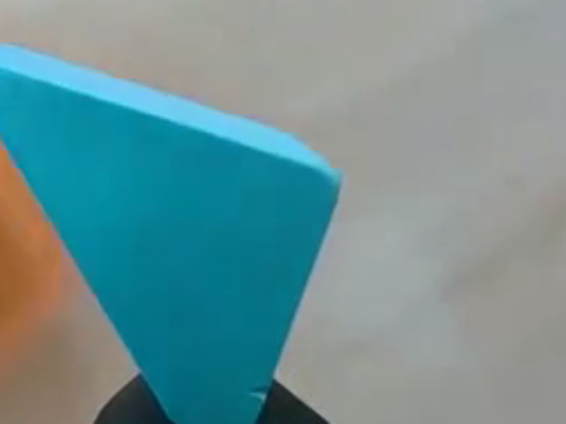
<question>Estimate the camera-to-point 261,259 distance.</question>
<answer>0.08 meters</answer>
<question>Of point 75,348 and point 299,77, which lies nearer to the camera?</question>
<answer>Point 75,348</answer>
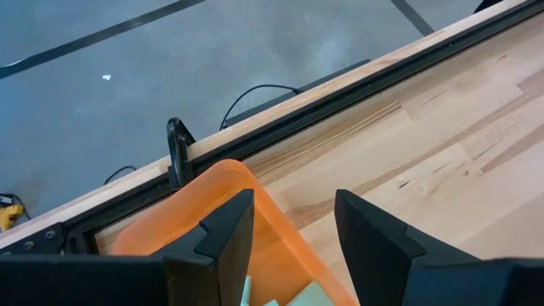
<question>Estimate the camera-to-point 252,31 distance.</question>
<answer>1.51 meters</answer>
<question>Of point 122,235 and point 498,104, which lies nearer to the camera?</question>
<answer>Point 122,235</answer>
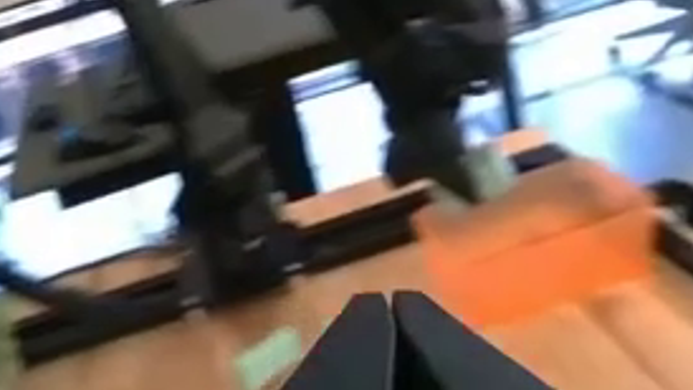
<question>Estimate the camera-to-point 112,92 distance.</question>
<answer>1.36 meters</answer>
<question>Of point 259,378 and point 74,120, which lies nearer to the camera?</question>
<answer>Point 259,378</answer>
